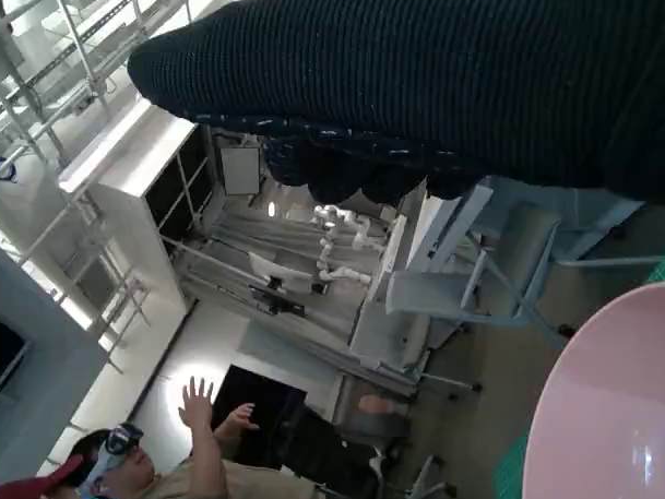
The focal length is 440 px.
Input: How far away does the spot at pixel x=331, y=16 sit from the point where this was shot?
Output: Its depth is about 8.6 cm.
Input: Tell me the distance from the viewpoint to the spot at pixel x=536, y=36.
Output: 7.4 cm or so.
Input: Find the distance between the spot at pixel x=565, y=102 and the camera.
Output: Approximately 7.4 cm.
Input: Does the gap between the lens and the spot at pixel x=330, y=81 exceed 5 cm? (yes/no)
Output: yes
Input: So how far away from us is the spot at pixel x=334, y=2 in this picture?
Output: 8.6 cm or so.
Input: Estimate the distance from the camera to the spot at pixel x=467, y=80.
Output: Maybe 7.9 cm.
